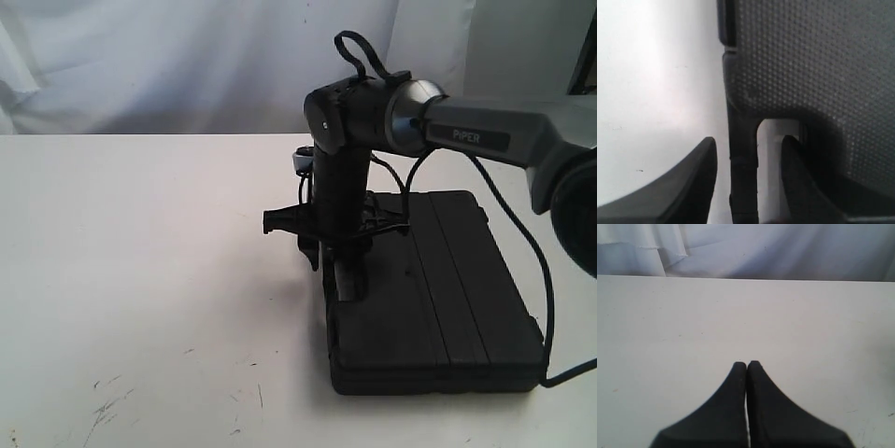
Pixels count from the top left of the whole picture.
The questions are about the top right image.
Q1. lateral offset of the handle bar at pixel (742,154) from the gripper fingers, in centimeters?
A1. left 0.3

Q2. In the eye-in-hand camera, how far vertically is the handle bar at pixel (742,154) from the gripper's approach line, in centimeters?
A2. up 0.7

